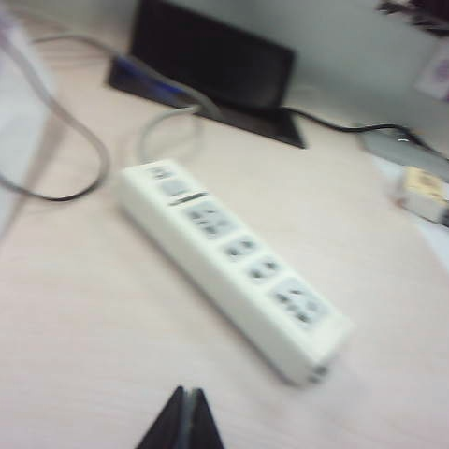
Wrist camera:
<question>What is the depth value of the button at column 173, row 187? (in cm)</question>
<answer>Around 32.4 centimetres.</answer>
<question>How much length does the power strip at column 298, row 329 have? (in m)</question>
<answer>Around 0.197 metres.</answer>
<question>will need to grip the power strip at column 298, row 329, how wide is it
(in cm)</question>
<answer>Around 5.7 centimetres.</answer>
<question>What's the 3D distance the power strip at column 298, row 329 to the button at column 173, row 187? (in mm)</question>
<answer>Around 141 millimetres.</answer>
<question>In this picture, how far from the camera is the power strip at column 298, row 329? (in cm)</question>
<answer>Around 26.0 centimetres.</answer>
